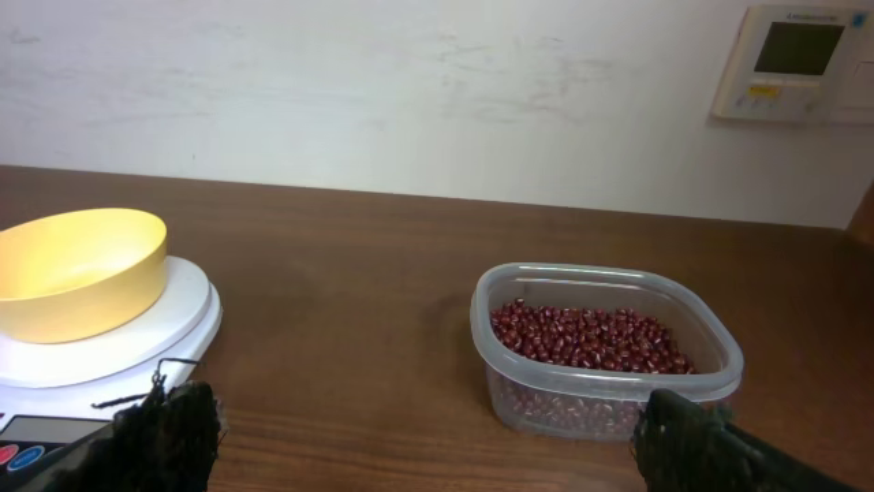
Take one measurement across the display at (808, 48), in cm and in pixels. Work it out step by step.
True size: about 7.8 cm
Edges: (764, 46), (833, 50)
Size in the image = sqrt((833 - 764)^2 + (50 - 46)^2) = 69 px
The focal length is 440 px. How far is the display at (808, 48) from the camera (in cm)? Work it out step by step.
Distance = focal length * true size / size in the image = 440 * 7.8 / 69 = 49.7 cm
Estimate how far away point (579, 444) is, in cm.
28.7
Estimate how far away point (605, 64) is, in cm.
53.8
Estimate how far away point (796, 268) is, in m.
0.514
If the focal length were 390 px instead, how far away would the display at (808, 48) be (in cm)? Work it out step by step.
Distance = focal length * true size / size in the image = 390 * 7.8 / 69 = 44.1 cm
